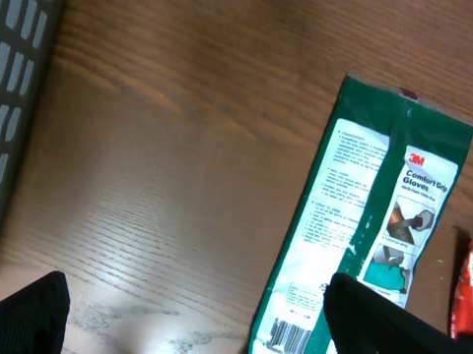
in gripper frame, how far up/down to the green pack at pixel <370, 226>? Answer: For the arm to point straight at the green pack at pixel <370, 226>, its up/down shift in gripper coordinates is 0.097 meters down.
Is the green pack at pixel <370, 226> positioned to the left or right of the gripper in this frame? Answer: Relative to my fingers, the green pack at pixel <370, 226> is on my right.
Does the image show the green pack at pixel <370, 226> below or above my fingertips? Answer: The green pack at pixel <370, 226> appears above the fingertips in the image.
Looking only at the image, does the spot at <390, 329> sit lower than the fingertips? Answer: Yes.
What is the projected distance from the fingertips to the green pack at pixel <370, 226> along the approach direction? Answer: To be level with the green pack at pixel <370, 226>, the gripper must still advance 0.172 meters.
